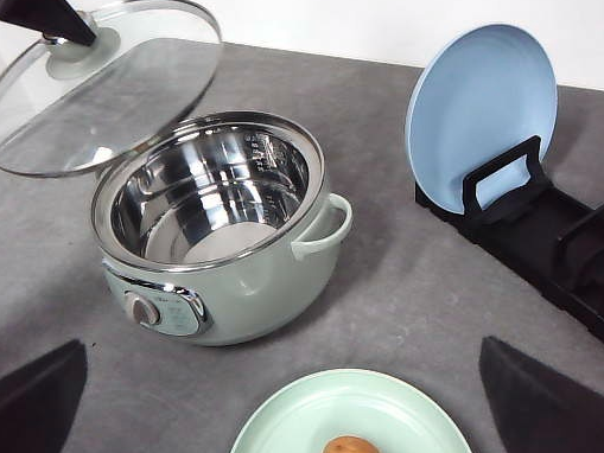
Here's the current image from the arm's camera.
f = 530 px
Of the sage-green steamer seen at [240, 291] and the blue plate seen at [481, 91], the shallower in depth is the sage-green steamer.
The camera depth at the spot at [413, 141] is 55.2 cm.
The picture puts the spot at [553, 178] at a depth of 65.0 cm.
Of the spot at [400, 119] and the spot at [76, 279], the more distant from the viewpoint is the spot at [400, 119].
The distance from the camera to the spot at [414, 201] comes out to 66.2 cm.
